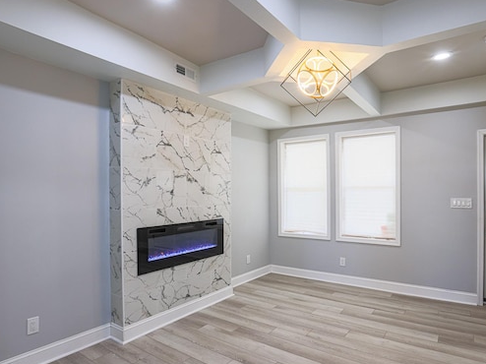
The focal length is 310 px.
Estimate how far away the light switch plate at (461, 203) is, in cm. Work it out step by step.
Edges: (450, 203), (472, 203)
Actual span ≈ 28.2 cm
Span in pixels = 472 − 450 = 22 px
Depth = focal length × actual span ÷ span in pixels = 310 × 28.2 ÷ 22 = 397.4 cm
